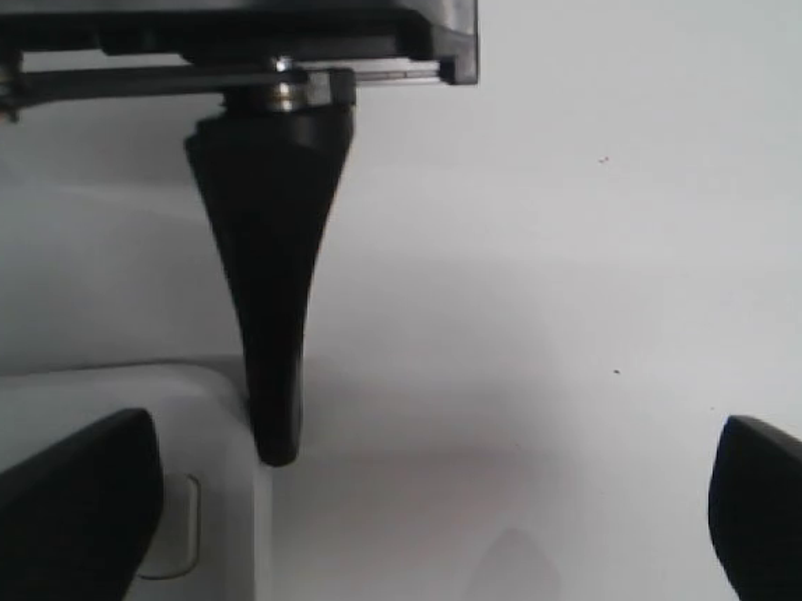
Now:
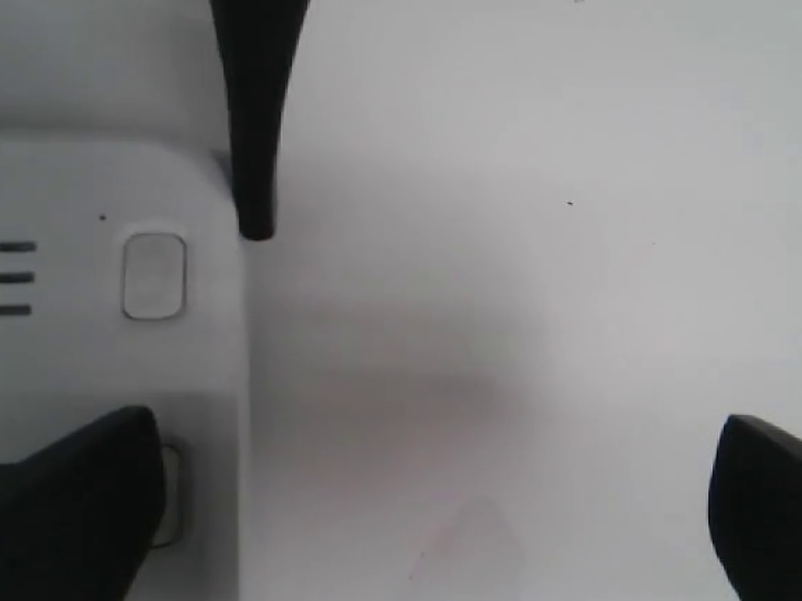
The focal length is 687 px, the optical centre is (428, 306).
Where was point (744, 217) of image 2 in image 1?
[779, 376]
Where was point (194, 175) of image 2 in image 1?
[214, 405]
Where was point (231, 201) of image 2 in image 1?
[250, 429]
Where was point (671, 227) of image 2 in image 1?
[704, 393]
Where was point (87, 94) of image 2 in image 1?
[114, 318]
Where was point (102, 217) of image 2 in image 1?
hidden
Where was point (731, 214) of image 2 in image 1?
[766, 374]
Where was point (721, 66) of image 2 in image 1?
[733, 222]
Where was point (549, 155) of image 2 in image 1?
[569, 330]
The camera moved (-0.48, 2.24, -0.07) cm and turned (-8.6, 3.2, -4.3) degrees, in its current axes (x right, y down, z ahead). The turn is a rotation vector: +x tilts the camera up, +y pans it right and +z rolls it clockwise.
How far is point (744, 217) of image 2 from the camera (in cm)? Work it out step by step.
In image 1: (779, 376)
Lens distortion: small
Without the rotation = (779, 376) rotated by (8.6, -3.2, 4.3) degrees = (728, 296)
Disparity in y = 296 − 217 = 79 px
Pixels from centre = 296 − 306 = -10 px
Depth = (focal length × move down − pixels from centre × move ahead) ÷ disparity = (687 × 2.24 − (-10) × (-0.07)) ÷ 79 = (1538.88 − 0.7) ÷ 79 = 1538.18 ÷ 79 = 19.5 cm
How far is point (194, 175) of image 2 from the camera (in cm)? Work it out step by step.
In image 1: (214, 405)
Lens distortion: small
Without the rotation = (214, 405) rotated by (8.6, -3.2, 4.3) degrees = (170, 284)
Disparity in y = 284 − 175 = 109 px
Pixels from centre = 284 − 306 = -22 px
Depth = (focal length × move down − pixels from centre × move ahead) ÷ disparity = (687 × 2.24 − (-22) × (-0.07)) ÷ 109 = (1538.88 − 1.54) ÷ 109 = 1537.34 ÷ 109 = 14.1 cm
